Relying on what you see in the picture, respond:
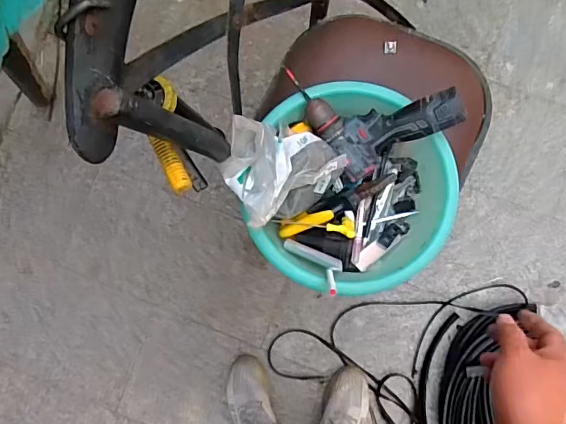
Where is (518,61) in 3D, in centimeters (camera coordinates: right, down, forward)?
(65.0, -41.5, 129.6)

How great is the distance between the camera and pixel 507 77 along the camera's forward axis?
51.08 inches

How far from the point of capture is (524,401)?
425 mm

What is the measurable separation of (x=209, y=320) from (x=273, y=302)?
177 millimetres

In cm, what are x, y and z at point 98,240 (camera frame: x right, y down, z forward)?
(-49.9, 7.6, 127.5)

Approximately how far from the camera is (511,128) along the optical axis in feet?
4.19

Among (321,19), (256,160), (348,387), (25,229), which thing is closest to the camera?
(256,160)

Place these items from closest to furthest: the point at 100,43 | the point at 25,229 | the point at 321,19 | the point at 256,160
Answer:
the point at 100,43 → the point at 256,160 → the point at 321,19 → the point at 25,229

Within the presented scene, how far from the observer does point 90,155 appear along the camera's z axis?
1.408 ft

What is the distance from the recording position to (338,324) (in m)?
1.22

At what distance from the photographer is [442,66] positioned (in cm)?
82.5

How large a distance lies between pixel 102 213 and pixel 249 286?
0.45m

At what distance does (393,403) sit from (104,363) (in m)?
0.75

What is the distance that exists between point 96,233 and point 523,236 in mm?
1141

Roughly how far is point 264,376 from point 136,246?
48.8cm

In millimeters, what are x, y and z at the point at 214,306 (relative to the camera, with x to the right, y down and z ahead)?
(-182, 252, 1249)

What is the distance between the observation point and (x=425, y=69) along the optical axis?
81.5 cm

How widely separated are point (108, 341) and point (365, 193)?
0.86 metres

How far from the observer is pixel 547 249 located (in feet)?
4.07

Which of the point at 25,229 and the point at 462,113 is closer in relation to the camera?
the point at 462,113

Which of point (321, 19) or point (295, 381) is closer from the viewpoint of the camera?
point (321, 19)

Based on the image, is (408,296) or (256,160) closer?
(256,160)

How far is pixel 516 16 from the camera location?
131.7 centimetres
